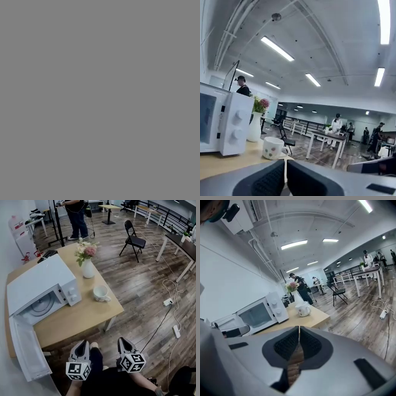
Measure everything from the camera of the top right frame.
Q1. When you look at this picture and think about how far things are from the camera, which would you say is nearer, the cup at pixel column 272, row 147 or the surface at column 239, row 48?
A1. The cup at pixel column 272, row 147

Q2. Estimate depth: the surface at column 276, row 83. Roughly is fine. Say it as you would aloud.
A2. Five hundred ninety-three centimetres

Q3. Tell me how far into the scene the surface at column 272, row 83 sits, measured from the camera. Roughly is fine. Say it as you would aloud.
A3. Five hundred seventy-nine centimetres

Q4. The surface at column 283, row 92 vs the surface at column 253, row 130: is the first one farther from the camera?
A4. Yes

